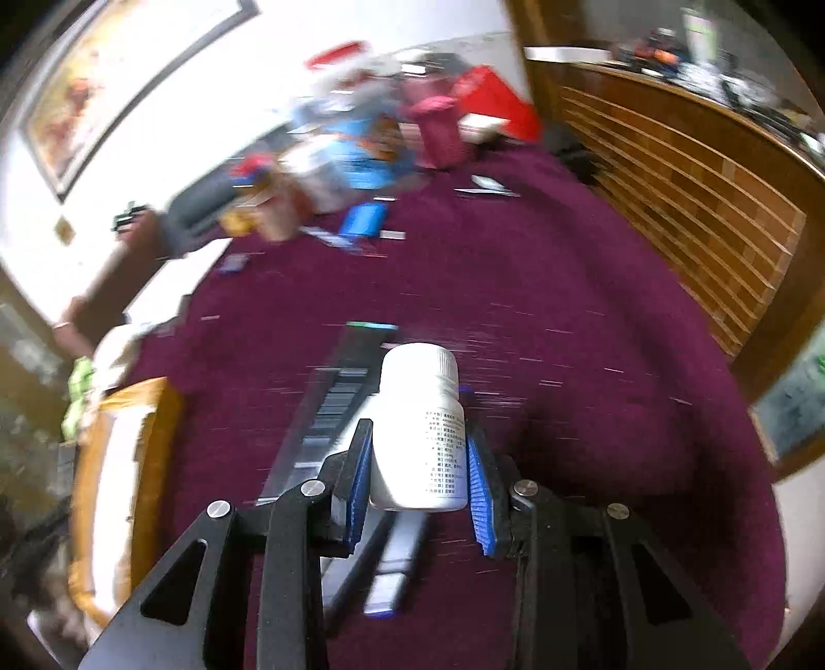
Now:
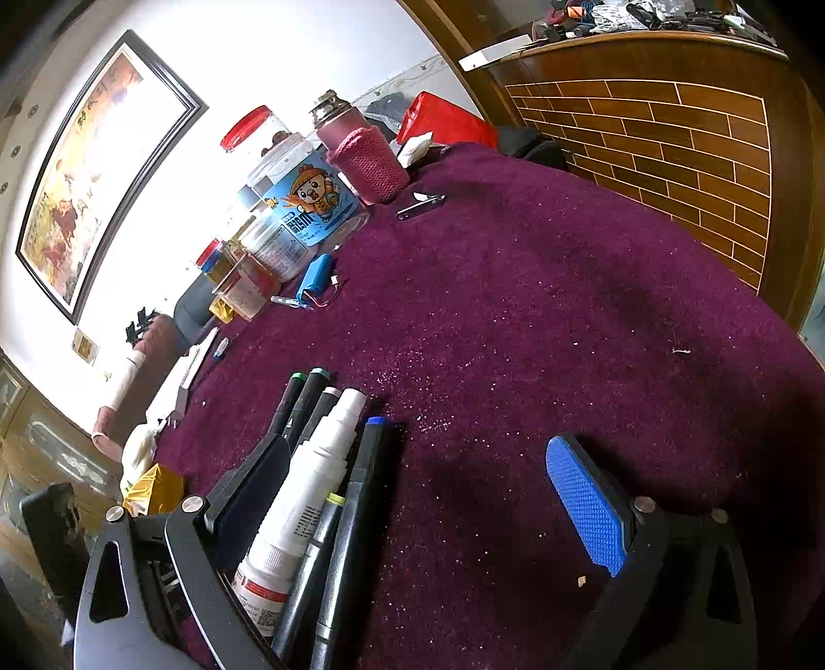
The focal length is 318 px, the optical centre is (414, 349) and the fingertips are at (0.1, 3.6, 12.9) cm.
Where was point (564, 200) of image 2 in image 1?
[620, 245]
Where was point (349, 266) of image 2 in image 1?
[402, 225]
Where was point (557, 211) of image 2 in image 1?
[612, 252]
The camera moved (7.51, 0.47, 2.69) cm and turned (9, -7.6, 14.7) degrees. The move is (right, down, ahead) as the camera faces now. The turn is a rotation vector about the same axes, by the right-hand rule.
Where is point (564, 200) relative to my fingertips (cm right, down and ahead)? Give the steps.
In image 1: (620, 245)
Lens distortion: too large to triangulate
Depth by eye ~ 18.5 cm
Right of the camera ~ 10.4 cm
Down from the camera ~ -10.3 cm
From the fingertips = (right, down, depth) - fingertips = (10.4, -10.3, 18.5) - (0.1, 3.6, 12.9) = (10.3, -13.9, 5.6) cm
Is that point where the fingertips would close? no
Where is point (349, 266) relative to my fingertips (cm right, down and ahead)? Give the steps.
In image 1: (402, 225)
Lens distortion: small
With the camera's turn undone = (402, 225) rotated by (-9, 7.6, -14.7) degrees = (420, 281)
Parallax in x = 420 - 349 = 71 px
Pixels from centre = 420 - 414 = 6 px
Depth = (focal length * move right - pixels from centre * move ahead) / parallax = (318 * 7.51 - 6 * 2.69) / 71 = (2388.18 - 16.14) / 71 = 2372.04 / 71 = 33.4 cm
Right of the camera ~ -7.1 cm
Down from the camera ~ -9.1 cm
From the fingertips = (right, down, depth) - fingertips = (-7.1, -9.1, 33.4) - (0.1, 3.6, 12.9) = (-7.2, -12.7, 20.5) cm
Is that point where the fingertips would close? no
